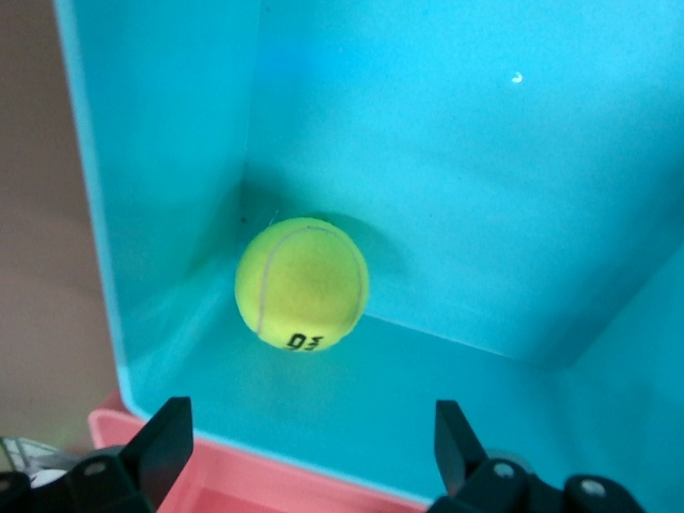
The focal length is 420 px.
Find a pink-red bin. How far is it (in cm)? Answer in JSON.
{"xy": [267, 486], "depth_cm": 42.2}
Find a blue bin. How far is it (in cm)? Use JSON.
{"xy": [428, 139], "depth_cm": 18.8}
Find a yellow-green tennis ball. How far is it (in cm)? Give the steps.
Location: (304, 283)
Edges: (234, 284), (368, 284)
Apparent size = 368 - 234 = 134 px
Real size ~ 6.5 cm
Depth = focal length * real size / apparent size = 420 * 6.5 / 134 = 20.4 cm
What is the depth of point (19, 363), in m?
0.367
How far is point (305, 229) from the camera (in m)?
0.194
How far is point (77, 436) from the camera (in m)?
0.437
